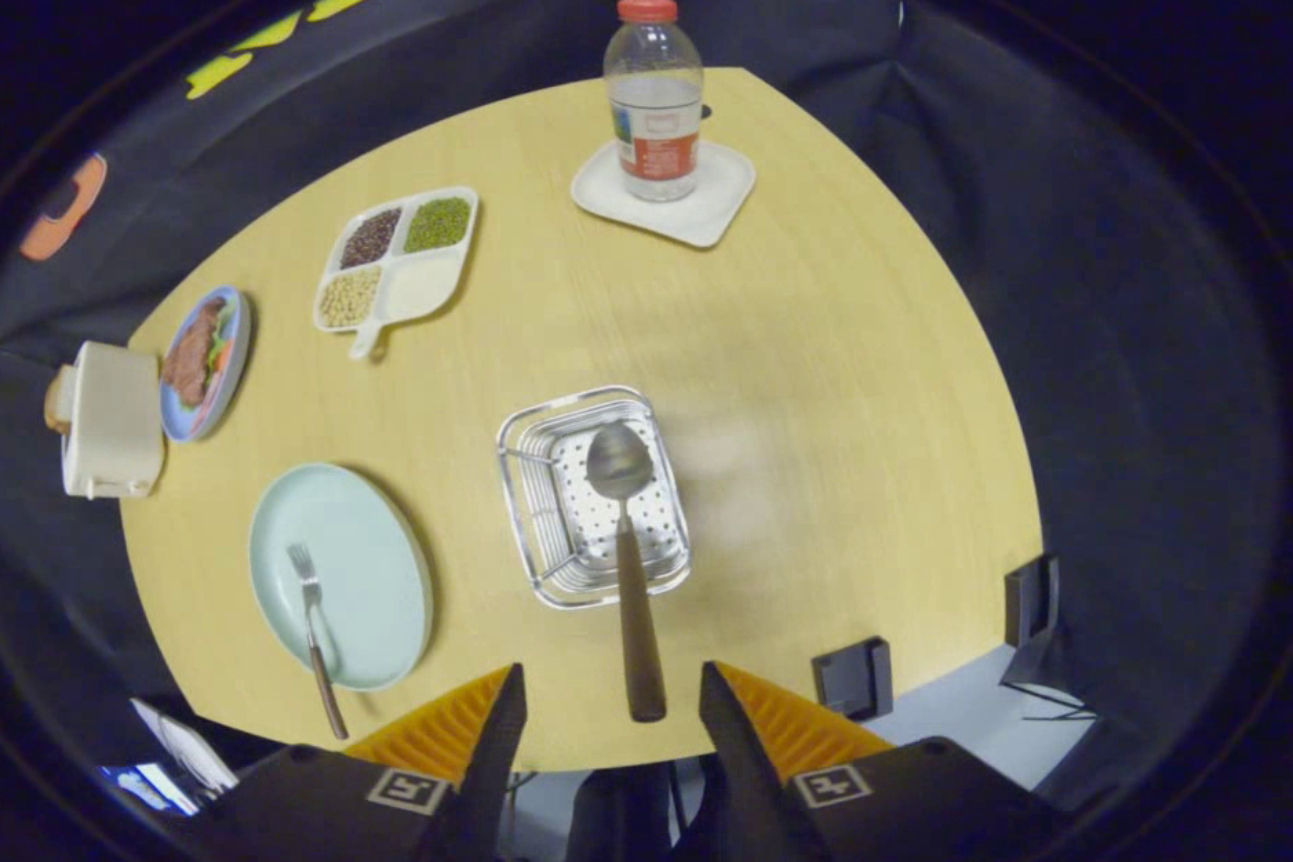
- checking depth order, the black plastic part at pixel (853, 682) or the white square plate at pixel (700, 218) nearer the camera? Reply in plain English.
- The black plastic part, it seems.
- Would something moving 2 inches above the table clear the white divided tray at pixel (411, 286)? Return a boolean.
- true
